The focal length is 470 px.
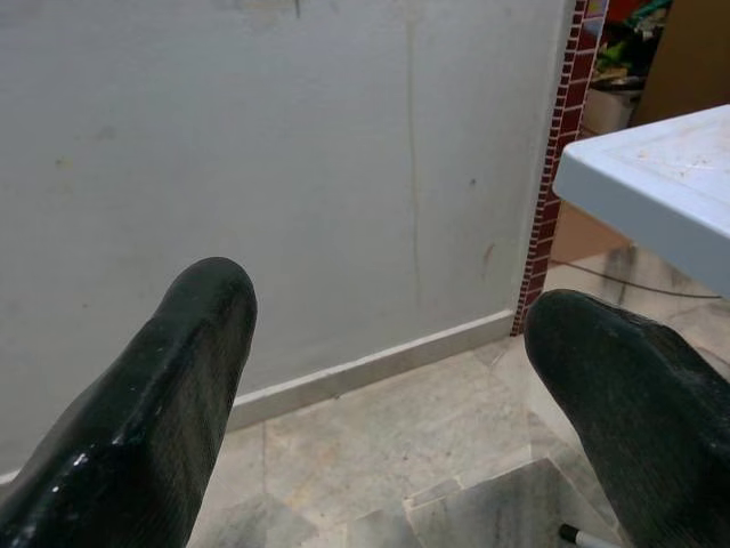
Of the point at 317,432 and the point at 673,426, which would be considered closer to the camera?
the point at 673,426

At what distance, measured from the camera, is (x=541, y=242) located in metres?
1.090

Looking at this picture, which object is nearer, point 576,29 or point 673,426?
point 673,426

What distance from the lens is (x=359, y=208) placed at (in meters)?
0.884

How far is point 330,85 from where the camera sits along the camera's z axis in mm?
752

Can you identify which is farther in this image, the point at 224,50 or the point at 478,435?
the point at 478,435

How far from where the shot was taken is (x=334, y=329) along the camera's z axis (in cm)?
102.2

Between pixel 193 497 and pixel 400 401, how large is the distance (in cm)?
106.9

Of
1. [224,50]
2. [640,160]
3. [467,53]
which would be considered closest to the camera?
[640,160]

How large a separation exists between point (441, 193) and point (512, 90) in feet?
0.768

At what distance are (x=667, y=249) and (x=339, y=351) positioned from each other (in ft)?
2.622

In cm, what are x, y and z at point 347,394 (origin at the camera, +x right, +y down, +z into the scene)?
(-4.1, 29.4, 112.4)

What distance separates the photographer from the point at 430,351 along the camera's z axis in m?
1.164

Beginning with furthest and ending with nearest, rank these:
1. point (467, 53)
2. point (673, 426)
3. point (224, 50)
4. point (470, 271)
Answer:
1. point (470, 271)
2. point (467, 53)
3. point (224, 50)
4. point (673, 426)

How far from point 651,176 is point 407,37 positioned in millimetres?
533

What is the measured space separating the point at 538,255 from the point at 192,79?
2.751 ft

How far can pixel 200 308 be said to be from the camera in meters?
0.079

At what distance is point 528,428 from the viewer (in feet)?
3.373

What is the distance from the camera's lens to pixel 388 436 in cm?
102.9

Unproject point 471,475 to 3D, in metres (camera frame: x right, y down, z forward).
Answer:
(0.222, 0.418, 0.952)

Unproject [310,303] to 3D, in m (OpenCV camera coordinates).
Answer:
(-0.110, 0.061, 0.957)

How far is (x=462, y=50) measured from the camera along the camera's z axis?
81.1cm

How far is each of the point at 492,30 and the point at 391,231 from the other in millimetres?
406
